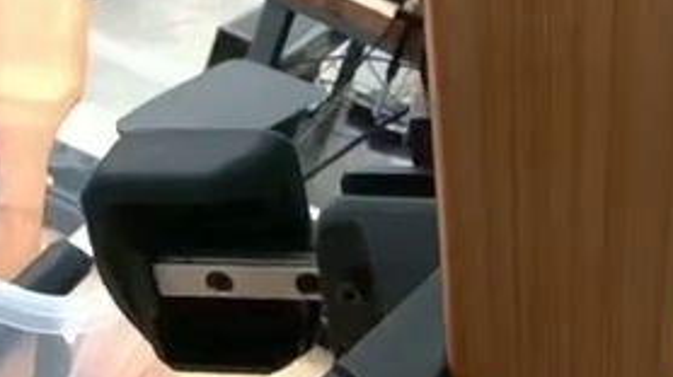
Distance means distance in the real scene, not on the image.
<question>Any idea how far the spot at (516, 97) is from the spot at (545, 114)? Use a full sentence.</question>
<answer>Measured in 3D, the distance from the spot at (516, 97) to the spot at (545, 114) is 0.003 m.</answer>
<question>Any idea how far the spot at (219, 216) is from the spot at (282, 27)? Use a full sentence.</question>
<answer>Measured in 3D, the distance from the spot at (219, 216) to the spot at (282, 27) is 1.511 m.</answer>
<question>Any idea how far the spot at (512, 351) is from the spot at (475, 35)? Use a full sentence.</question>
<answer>Measured in 3D, the distance from the spot at (512, 351) to the spot at (475, 35) is 0.030 m.</answer>
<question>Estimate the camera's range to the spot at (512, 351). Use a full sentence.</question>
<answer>The spot at (512, 351) is at a depth of 0.072 m.</answer>
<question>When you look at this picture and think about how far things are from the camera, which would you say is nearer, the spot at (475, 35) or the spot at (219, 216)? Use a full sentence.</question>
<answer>The spot at (475, 35) and the spot at (219, 216) differ in depth, and the closer of them is the spot at (475, 35).</answer>
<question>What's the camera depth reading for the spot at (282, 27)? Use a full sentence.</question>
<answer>The scene depth at the spot at (282, 27) is 1.647 m.</answer>
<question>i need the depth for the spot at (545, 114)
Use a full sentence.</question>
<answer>The spot at (545, 114) has a depth from the camera of 0.061 m.</answer>
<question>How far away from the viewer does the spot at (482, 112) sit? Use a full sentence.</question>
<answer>The estimated depth of the spot at (482, 112) from the camera is 0.062 m.</answer>
